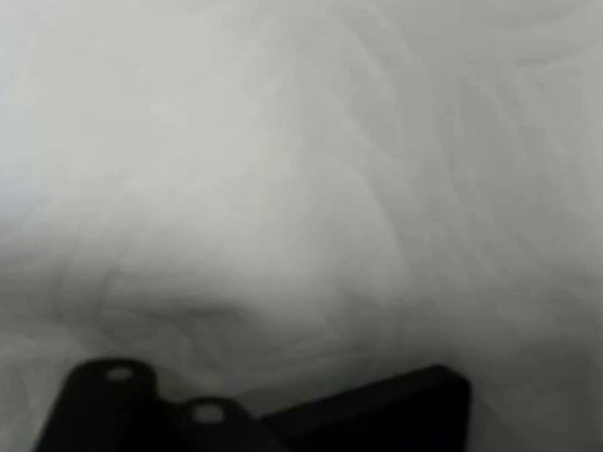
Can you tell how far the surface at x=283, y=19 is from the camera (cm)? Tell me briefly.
The depth is 14 cm.
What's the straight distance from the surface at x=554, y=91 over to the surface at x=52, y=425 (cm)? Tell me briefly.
I'd say 9 cm.
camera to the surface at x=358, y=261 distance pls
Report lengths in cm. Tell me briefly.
15 cm from the camera.
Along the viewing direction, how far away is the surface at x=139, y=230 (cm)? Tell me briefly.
It's 14 cm away.
